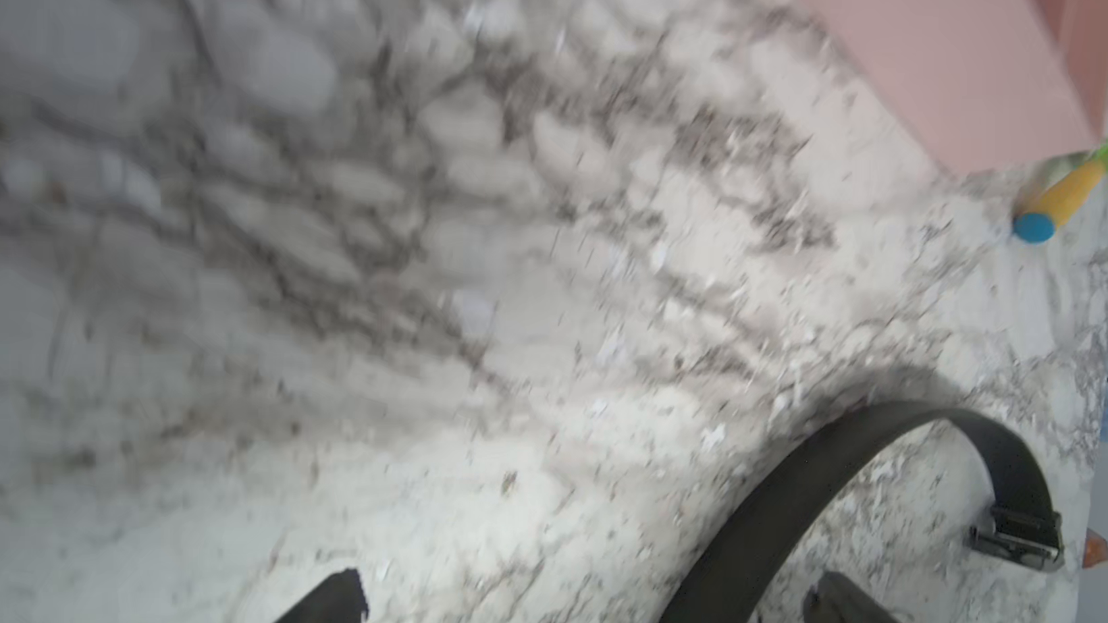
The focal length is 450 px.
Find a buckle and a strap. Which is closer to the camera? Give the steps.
Buckle: pixel (1023, 539), depth ~ 35.8 cm
Strap: pixel (713, 604), depth ~ 18.9 cm
Comparison: 18.9 < 35.8
Closer: strap
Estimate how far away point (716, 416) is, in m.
0.211
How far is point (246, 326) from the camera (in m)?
0.121
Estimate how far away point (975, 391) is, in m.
0.350
